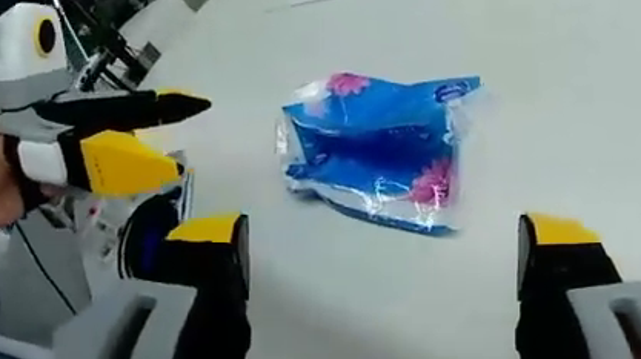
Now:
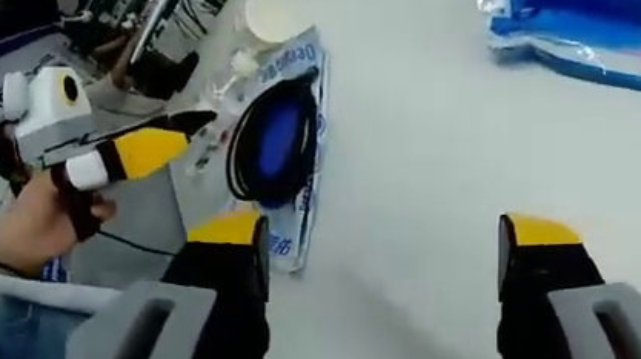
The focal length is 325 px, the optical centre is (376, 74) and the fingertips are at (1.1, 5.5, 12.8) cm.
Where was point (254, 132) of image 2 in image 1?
[138, 235]
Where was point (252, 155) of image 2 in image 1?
[138, 252]
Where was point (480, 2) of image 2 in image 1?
[279, 151]
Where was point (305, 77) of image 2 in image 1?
[172, 194]
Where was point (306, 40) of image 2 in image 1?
[177, 159]
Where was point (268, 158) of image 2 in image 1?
[147, 257]
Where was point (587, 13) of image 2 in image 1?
[370, 159]
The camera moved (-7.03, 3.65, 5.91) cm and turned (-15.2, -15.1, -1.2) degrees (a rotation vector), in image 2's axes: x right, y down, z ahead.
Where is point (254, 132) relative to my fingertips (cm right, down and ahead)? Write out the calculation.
Same point in image 1: (138, 235)
Lens distortion: too large to triangulate
Estimated depth ≈ 28.4 cm
Right of the camera ≈ -11.3 cm
Down from the camera ≈ 5.4 cm
From the fingertips = (right, down, depth) - fingertips = (-11.3, 5.4, 28.4) - (1.1, 5.5, 12.8) = (-12.4, -0.1, 15.6) cm
Between the fingers? no
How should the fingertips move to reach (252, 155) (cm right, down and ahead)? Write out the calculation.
Same point in image 1: (138, 252)
Lens distortion: too large to triangulate
Estimated depth ≈ 27.5 cm
Right of the camera ≈ -11.3 cm
Down from the camera ≈ 7.4 cm
From the fingertips = (right, down, depth) - fingertips = (-11.3, 7.4, 27.5) - (1.1, 5.5, 12.8) = (-12.4, 1.9, 14.7) cm
Between the fingers? no
